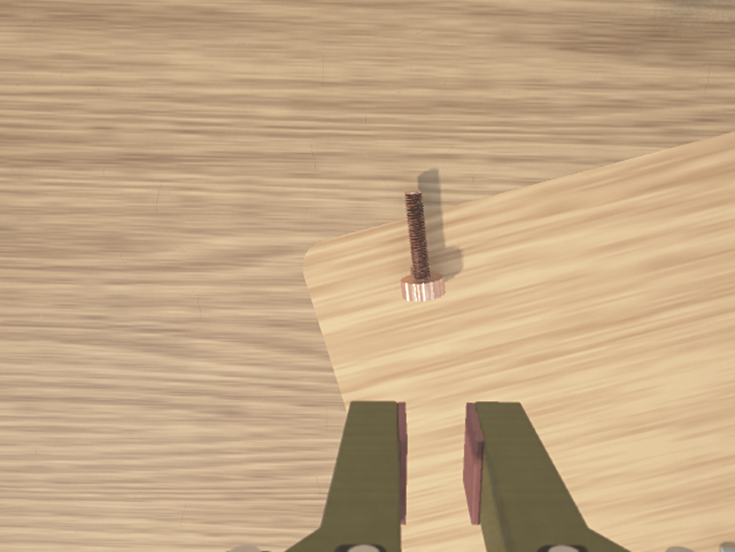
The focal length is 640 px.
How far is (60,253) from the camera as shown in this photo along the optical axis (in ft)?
0.966

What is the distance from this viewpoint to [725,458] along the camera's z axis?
0.304 meters

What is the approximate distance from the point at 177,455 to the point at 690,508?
256 millimetres

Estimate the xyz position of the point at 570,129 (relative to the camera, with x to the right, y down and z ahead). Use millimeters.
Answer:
(87, -63, 269)

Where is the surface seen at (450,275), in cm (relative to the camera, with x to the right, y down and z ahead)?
(3.8, 0.0, 28.8)

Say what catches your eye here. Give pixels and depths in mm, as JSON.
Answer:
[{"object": "bolt", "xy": [420, 275], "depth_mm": 275}]

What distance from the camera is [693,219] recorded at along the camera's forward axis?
0.903 feet

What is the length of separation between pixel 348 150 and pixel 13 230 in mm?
154

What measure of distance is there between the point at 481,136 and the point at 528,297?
76 mm

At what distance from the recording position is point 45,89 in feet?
0.906

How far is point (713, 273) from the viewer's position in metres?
0.281

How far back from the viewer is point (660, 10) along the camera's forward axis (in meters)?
0.255

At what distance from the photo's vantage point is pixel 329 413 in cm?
30.8

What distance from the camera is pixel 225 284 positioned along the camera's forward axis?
0.294 m

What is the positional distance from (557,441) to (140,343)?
0.204 m
